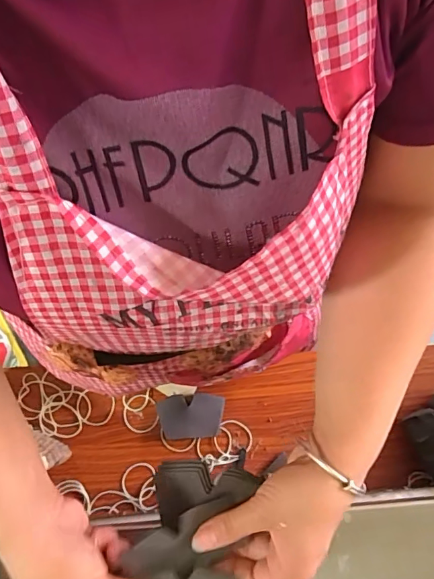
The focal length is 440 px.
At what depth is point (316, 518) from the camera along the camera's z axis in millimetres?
308

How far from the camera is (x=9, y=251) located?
224mm

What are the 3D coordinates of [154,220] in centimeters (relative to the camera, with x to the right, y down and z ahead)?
(-3.4, -3.7, 24.0)

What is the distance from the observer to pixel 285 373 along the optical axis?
61.1 cm

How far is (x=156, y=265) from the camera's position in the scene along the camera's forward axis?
0.234 m

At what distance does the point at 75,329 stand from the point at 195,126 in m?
0.150

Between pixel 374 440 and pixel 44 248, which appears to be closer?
pixel 44 248

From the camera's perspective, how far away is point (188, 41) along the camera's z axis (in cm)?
17.6

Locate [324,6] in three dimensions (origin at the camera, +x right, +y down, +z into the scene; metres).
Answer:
(0.043, -0.114, 0.179)

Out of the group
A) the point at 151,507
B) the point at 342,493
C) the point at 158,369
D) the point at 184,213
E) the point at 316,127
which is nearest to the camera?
the point at 316,127

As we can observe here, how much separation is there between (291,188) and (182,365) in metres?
0.236

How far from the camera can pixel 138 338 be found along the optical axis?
0.310m

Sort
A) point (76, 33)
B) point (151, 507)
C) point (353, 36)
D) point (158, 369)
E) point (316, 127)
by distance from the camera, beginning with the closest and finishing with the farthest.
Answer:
1. point (76, 33)
2. point (353, 36)
3. point (316, 127)
4. point (158, 369)
5. point (151, 507)

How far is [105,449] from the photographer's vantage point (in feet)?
1.942

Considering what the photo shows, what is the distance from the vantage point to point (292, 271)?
23.7 cm

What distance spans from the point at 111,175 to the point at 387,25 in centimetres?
14.3

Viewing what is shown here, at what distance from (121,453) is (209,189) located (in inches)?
18.27

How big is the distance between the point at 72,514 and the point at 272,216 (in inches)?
10.46

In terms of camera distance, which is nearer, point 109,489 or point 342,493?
point 342,493

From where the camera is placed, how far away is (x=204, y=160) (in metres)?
0.223

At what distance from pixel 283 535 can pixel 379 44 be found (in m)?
0.307

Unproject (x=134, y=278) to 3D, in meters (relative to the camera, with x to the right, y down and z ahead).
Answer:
(-0.042, -0.006, 0.225)

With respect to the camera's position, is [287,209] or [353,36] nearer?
[353,36]
